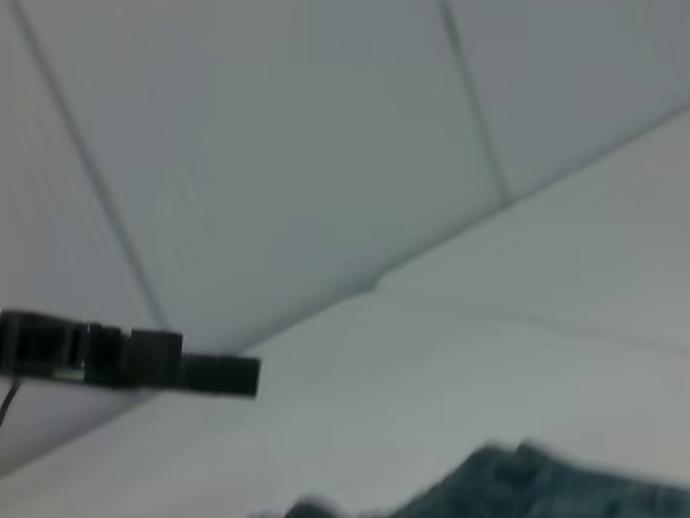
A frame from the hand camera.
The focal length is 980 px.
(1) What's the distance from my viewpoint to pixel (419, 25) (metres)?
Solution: 0.952 m
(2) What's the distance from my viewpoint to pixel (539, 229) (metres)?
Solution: 0.941 m
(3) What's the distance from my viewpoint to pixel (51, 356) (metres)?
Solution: 0.468 m
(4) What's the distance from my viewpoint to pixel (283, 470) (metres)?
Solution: 0.654 m
